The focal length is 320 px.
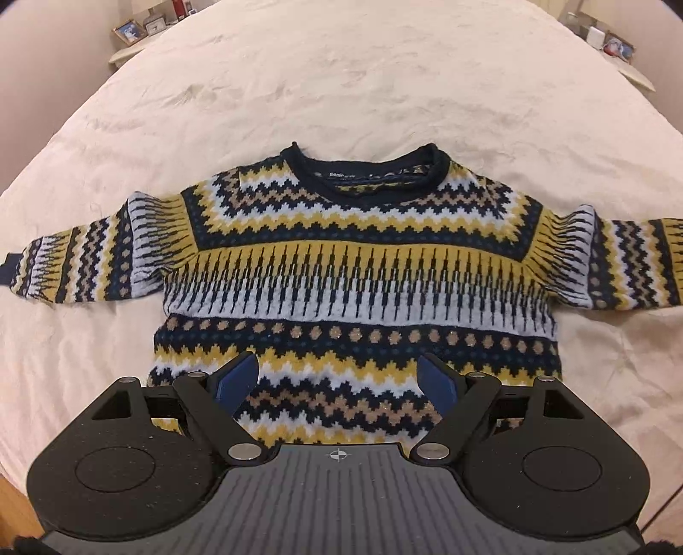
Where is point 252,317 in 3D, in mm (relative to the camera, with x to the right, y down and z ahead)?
(-76, 28, 272)

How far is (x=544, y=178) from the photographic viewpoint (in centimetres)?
33.6

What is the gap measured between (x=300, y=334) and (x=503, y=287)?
7.54 inches

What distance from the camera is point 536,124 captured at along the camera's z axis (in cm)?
39.3

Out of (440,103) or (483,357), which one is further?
(440,103)

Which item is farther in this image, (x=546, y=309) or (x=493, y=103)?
(x=493, y=103)

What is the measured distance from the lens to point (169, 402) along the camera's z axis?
0.274ft

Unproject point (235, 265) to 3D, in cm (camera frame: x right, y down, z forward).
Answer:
(-10.1, -2.0, 30.1)

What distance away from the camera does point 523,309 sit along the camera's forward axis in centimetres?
26.1

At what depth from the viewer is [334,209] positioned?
32.6 cm

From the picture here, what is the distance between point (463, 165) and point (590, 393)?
29.3 cm

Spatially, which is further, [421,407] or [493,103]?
[493,103]

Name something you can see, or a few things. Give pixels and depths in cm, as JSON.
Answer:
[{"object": "small knit sweater", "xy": [349, 265], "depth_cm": 29.7}]

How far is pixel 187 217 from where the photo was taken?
334 millimetres

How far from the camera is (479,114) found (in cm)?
40.1

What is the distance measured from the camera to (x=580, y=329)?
0.254 meters

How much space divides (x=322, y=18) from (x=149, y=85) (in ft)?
1.605

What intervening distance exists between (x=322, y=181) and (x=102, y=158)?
411 millimetres
